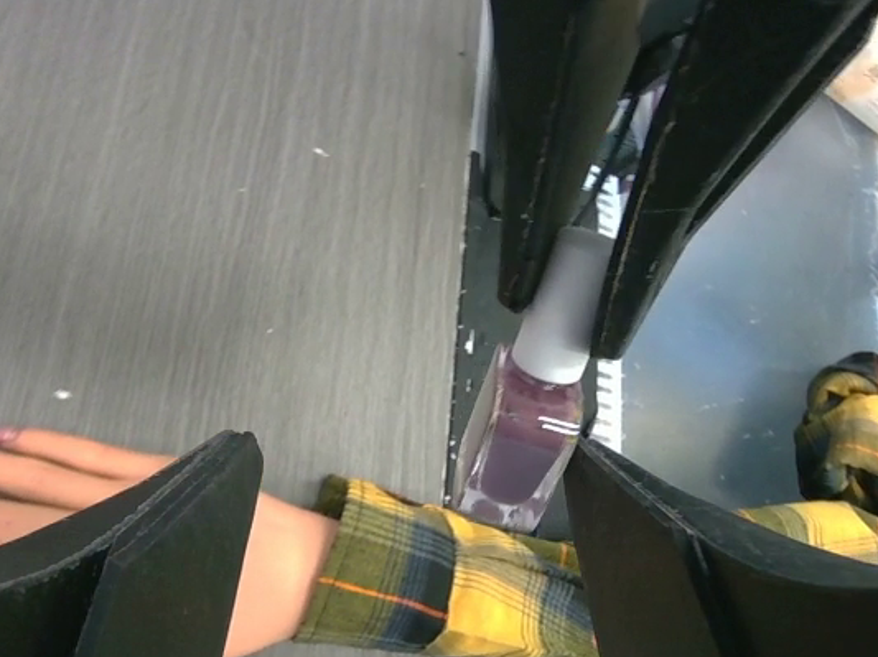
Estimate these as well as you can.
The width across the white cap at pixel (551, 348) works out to 0.012 m.
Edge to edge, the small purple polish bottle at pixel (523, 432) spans 0.020 m.
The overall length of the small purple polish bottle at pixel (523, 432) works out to 0.067 m.
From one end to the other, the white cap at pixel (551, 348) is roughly 0.032 m.
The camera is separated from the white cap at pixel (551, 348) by 0.132 m.
